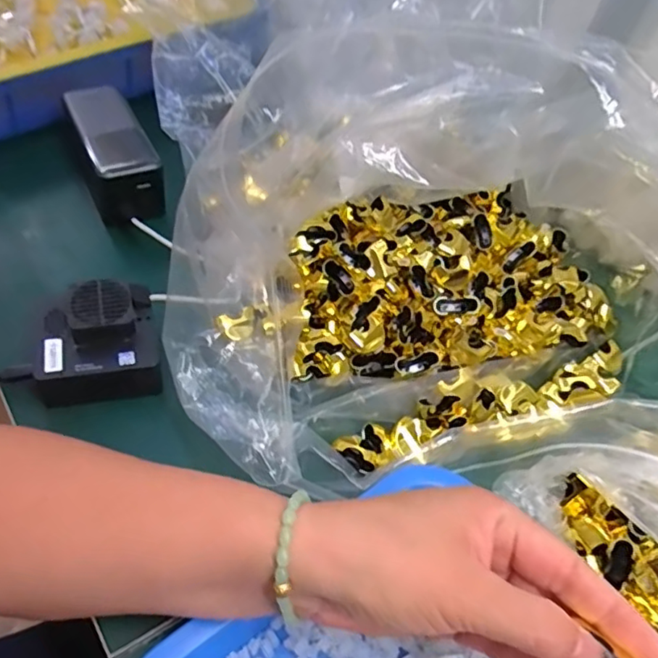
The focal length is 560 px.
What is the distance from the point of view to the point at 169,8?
1.660 feet

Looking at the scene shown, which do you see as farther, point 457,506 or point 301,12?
point 301,12

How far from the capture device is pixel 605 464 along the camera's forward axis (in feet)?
1.09

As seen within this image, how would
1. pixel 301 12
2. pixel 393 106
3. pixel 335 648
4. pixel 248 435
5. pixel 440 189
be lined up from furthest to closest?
pixel 301 12 → pixel 440 189 → pixel 393 106 → pixel 248 435 → pixel 335 648

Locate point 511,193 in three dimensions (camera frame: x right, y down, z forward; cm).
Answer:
(14.6, -10.9, 50.2)

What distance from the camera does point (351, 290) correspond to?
381mm

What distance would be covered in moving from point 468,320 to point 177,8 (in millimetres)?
376

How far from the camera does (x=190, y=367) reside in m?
0.33

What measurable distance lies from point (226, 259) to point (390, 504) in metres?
0.20

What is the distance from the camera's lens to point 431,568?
22.6 centimetres

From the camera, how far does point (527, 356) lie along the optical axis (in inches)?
16.31

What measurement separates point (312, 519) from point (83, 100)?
421 millimetres

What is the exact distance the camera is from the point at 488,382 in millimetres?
407

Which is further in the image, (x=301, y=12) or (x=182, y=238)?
(x=301, y=12)

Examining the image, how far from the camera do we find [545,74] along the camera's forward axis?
38.5 centimetres

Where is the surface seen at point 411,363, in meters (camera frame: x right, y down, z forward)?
(0.051, 0.024, 0.376)

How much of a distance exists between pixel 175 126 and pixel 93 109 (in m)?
0.07

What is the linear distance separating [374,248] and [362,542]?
22.3 centimetres

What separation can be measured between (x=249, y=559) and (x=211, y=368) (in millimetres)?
133

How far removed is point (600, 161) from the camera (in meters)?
0.40

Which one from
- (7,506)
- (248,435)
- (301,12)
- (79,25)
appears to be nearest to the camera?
(7,506)

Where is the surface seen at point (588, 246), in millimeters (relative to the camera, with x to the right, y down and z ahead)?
(215, -67, 524)

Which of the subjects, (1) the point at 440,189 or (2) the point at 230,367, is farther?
(1) the point at 440,189
